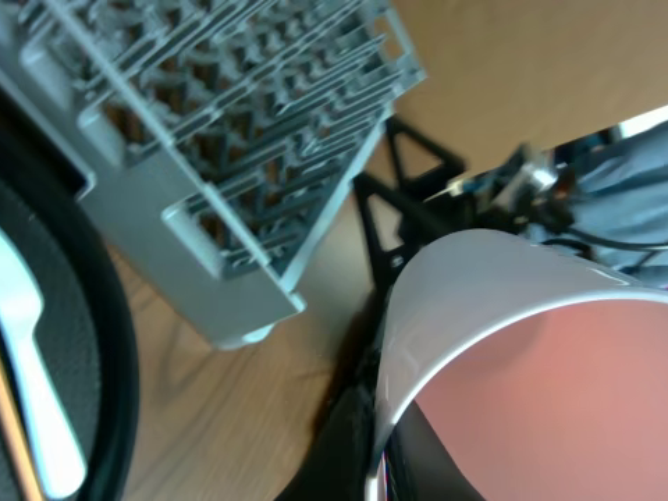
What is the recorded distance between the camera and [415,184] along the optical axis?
385mm

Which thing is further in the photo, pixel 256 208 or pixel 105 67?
pixel 256 208

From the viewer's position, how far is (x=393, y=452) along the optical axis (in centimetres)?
7.0

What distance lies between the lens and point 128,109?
258mm

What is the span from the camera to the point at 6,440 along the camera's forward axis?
0.256 metres

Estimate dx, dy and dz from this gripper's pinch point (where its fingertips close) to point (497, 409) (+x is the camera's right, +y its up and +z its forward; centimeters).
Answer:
(4.0, -1.3, 3.4)

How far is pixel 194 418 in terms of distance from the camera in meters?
0.352

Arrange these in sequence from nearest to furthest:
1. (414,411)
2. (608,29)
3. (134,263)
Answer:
(414,411)
(134,263)
(608,29)

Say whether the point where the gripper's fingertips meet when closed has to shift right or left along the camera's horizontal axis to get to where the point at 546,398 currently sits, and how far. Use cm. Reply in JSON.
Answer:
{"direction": "right", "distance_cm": 5.2}

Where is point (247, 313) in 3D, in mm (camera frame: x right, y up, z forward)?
(-63, -47, 341)

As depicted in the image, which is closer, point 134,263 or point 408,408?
point 408,408

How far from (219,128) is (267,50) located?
0.145 meters

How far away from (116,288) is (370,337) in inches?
13.19

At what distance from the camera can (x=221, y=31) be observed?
0.458 metres

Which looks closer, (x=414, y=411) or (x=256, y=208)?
(x=414, y=411)

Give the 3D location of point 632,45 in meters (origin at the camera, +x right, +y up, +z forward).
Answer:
(0.488, 0.336, 0.690)

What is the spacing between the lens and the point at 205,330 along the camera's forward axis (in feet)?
1.210

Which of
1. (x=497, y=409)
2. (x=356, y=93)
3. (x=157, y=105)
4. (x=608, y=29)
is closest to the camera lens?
(x=497, y=409)

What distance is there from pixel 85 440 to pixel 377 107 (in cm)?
48.5

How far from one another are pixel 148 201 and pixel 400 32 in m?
0.490

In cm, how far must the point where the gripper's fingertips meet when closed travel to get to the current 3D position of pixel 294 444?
36.5

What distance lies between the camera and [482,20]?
74.0 centimetres

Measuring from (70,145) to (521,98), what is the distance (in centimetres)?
74.1

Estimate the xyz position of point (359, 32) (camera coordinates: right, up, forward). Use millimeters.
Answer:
(39, 317, 655)

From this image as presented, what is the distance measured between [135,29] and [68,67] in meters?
0.135

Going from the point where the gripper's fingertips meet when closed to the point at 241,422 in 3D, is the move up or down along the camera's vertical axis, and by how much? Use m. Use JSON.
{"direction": "down", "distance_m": 0.110}

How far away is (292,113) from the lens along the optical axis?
49.3 cm
